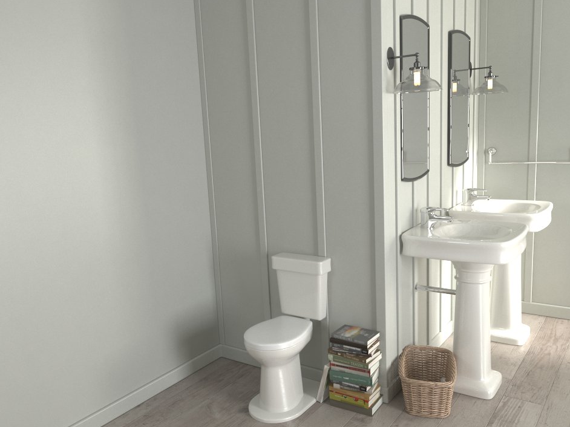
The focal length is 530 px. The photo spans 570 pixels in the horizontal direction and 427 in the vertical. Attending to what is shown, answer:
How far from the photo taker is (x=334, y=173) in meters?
2.88

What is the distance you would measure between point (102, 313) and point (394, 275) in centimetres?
157

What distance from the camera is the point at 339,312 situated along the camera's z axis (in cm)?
301

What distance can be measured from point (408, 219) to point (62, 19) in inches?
81.7

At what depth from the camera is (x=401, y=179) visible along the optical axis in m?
2.91

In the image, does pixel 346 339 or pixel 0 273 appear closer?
pixel 0 273

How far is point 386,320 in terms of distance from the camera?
9.37 feet

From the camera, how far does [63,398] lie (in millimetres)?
2557

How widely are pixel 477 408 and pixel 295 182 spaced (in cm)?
153

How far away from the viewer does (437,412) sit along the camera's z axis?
109 inches

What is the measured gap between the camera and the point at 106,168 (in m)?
2.72

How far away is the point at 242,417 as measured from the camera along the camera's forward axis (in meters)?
2.82

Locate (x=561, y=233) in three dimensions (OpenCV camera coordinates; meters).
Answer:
(1.96, 0.14, 3.98)

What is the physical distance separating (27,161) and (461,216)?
260 cm

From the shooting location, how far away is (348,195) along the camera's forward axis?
2.86m

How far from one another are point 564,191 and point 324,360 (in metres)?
2.15

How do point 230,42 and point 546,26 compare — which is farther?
point 546,26

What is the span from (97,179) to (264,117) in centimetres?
100

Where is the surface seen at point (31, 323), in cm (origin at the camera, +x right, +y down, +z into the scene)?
(-118, 52, 240)

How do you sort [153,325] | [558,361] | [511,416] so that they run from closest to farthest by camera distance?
[511,416], [153,325], [558,361]

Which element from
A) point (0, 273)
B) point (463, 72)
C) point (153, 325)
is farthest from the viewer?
point (463, 72)

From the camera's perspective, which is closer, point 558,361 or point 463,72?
point 558,361

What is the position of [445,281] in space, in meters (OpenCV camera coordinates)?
(1.07, 0.46, 3.69)
